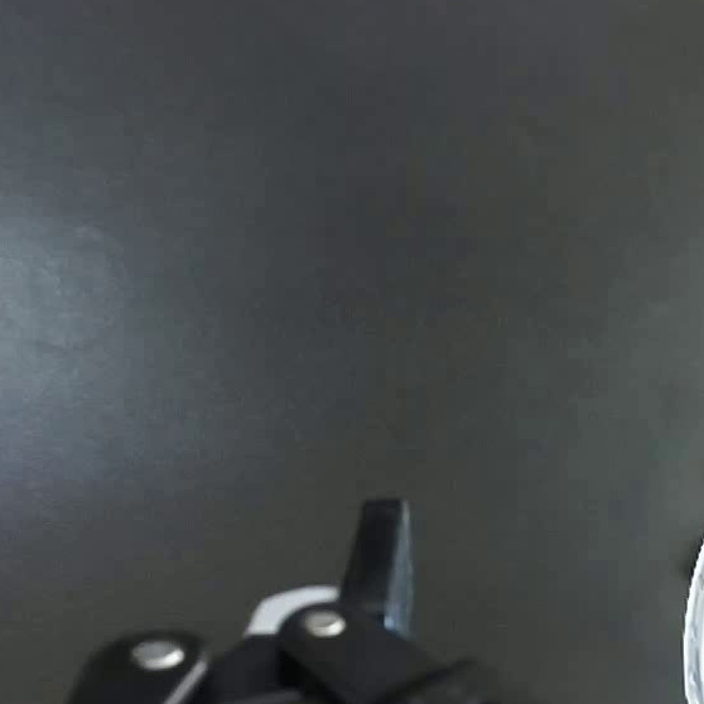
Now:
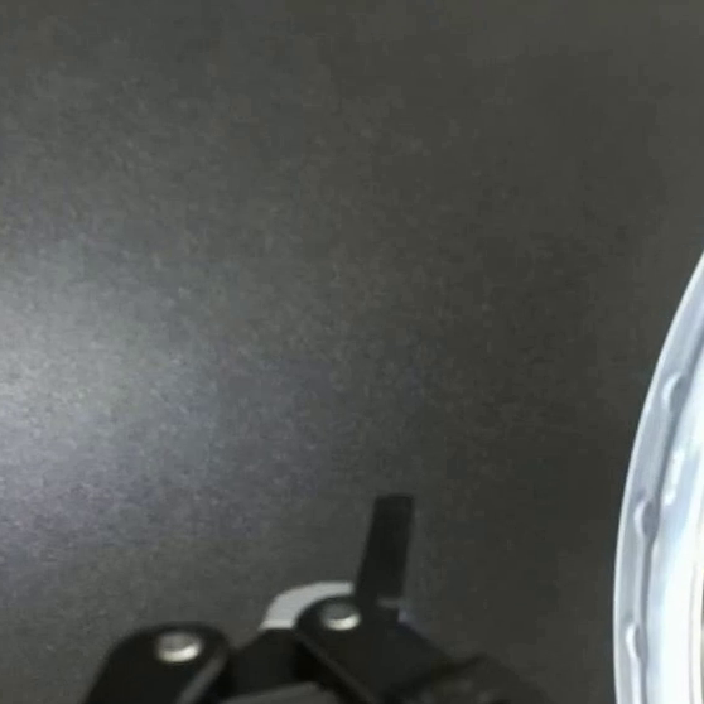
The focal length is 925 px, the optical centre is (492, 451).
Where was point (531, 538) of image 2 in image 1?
[627, 589]
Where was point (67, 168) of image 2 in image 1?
[420, 415]
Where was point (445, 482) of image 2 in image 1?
[589, 564]
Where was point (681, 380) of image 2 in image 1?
out of view
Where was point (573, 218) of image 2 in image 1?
[658, 441]
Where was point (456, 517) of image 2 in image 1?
[593, 580]
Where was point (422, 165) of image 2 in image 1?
[590, 416]
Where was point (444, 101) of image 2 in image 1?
[603, 386]
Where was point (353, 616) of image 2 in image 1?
on the gripper
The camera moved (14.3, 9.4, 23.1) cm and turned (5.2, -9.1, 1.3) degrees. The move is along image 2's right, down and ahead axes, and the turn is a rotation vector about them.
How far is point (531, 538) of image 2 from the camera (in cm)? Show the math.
Match in image 1: (627, 589)
Lens distortion: small
With the camera's turn undone = (627, 589) rotated by (-5.2, 9.1, -1.3) degrees = (790, 678)
Shift in x = 790 - 531 = 259 px
Pixels from centre = 790 - 492 = 298 px
Depth = (focal length × move right - pixels from centre × move ahead) / shift = (925 × 14.3 - 298 × 23.1) / 259 = (13227.5 - 6883.8) / 259 = 6343.7 / 259 = 24.5 cm
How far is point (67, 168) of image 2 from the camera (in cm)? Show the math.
Match in image 1: (420, 415)
Lens distortion: small
With the camera's turn undone = (420, 415) rotated by (-5.2, 9.1, -1.3) degrees = (567, 499)
Shift in x = 567 - 67 = 500 px
Pixels from centre = 567 - 492 = 75 px
Depth = (focal length × move right - pixels from centre × move ahead) / shift = (925 × 14.3 - 75 × 23.1) / 500 = (13227.5 - 1732.5) / 500 = 11495 / 500 = 23.0 cm
